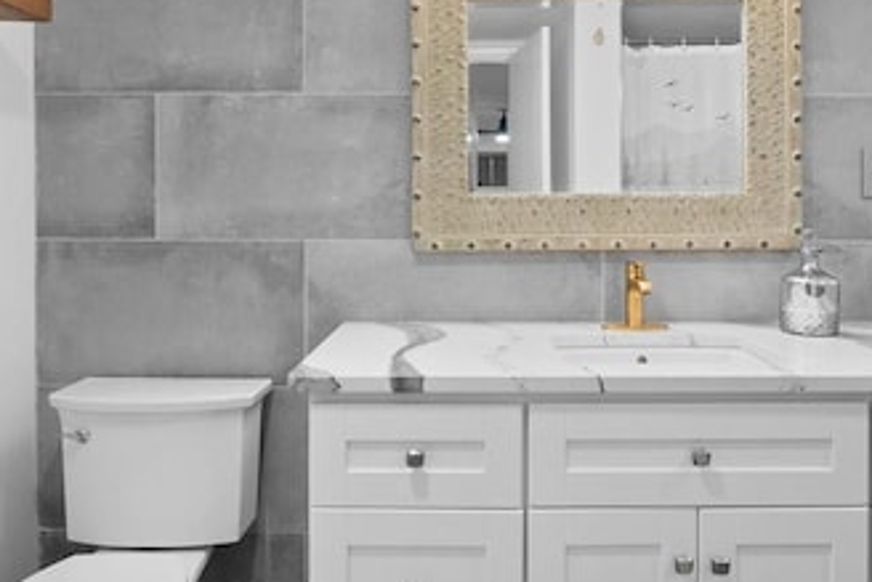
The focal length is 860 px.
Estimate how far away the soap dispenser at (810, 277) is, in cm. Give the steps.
Endpoints: (810, 230), (809, 337)
Actual span: about 26.0 cm
Span in the image = sqrt((810 - 809)^2 + (337 - 230)^2) = 107 px
Distance from the camera = focal length * actual span / span in the image = 860 * 26.0 / 107 = 209.0 cm
